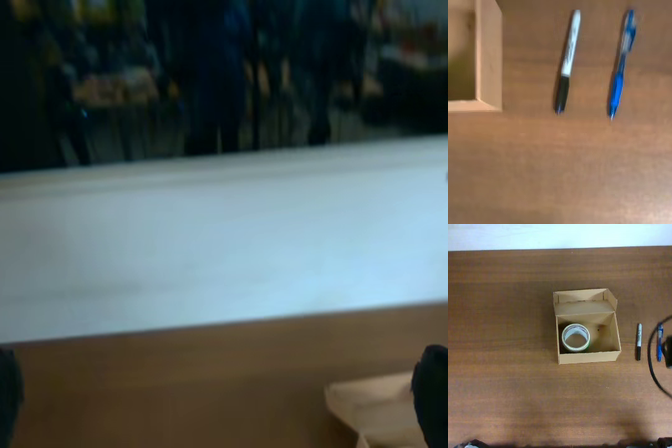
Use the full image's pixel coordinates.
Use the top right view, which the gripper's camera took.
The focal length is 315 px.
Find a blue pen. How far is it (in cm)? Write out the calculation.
Pixel: (620, 62)
Edge pixels: (611, 119), (633, 11)
Apparent size = √((633 − 611)² + (119 − 11)²) = 110 px
Real size ≈ 14.4 cm
Distance from the camera = focal length × real size ÷ apparent size = 315 × 14.4 ÷ 110 = 41.2 cm
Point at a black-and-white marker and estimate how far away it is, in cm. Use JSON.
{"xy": [568, 58], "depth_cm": 40.6}
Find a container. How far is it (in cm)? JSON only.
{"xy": [486, 54], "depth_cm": 34.2}
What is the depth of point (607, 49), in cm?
41.0
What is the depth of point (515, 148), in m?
0.412
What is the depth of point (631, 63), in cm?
40.7
